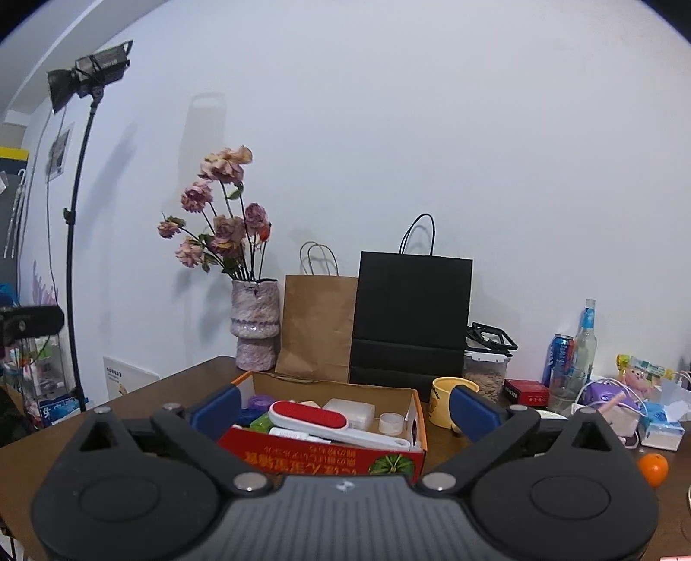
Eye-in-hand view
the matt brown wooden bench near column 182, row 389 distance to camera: 0.652 m
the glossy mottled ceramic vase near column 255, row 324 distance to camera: 0.790 m
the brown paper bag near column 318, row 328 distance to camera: 0.795 m
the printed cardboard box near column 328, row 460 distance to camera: 0.379 m
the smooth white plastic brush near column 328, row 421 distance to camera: 0.493 m
